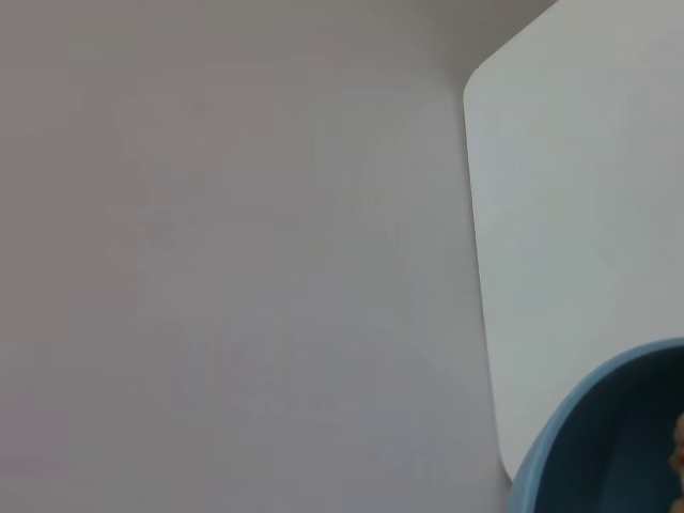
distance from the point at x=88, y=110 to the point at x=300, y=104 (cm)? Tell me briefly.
~16.4 centimetres
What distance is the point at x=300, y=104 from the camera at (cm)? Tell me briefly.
48.3 centimetres or so.
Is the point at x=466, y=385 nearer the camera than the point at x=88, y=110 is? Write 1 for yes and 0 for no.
0
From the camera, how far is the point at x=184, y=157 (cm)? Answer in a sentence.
The depth is 39.4 centimetres.
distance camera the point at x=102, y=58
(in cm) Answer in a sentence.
The depth is 39.0 centimetres.
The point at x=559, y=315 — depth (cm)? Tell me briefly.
Maybe 46.0 centimetres.
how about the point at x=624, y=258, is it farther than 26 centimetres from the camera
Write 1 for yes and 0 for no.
1
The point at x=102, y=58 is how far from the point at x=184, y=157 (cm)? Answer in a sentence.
I get 7.5 centimetres.
